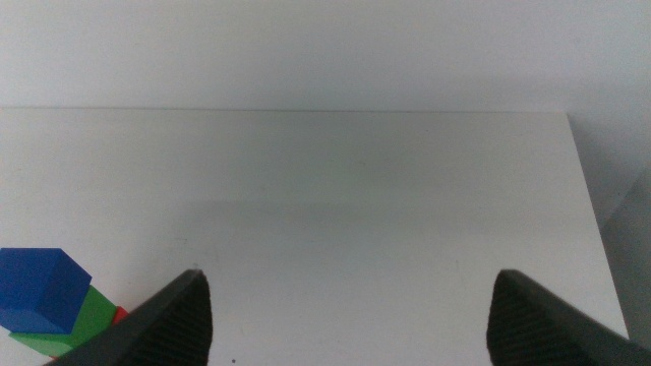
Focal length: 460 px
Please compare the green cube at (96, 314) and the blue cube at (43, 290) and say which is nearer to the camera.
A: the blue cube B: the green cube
A
